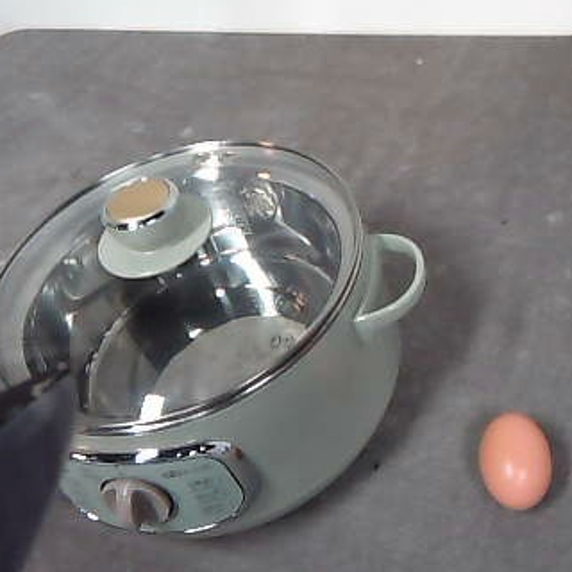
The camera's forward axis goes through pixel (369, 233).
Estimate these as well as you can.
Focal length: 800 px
Input: Camera-frame coordinates of the egg (x right, y up, z backward), in centimeters?
Output: (8.3, -13.2, -46.8)
